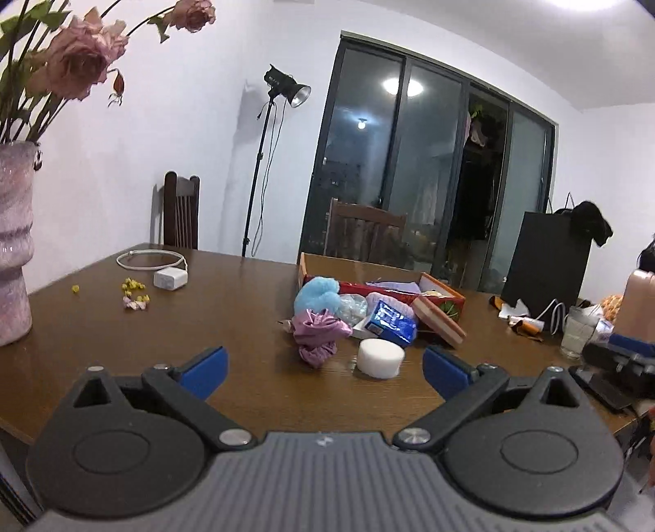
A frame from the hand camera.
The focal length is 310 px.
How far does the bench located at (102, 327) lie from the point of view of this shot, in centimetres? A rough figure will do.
33 cm
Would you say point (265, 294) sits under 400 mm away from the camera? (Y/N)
N
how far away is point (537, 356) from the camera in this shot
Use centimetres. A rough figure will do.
50 cm
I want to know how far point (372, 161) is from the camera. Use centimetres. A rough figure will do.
226 cm
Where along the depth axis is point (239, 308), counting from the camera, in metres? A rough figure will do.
0.51 m
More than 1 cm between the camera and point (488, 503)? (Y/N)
Y
